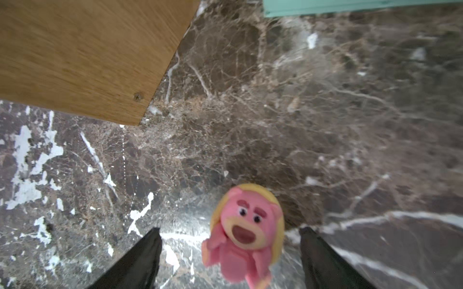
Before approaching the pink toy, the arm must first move 0.5 centimeters to the right and 0.8 centimeters down.
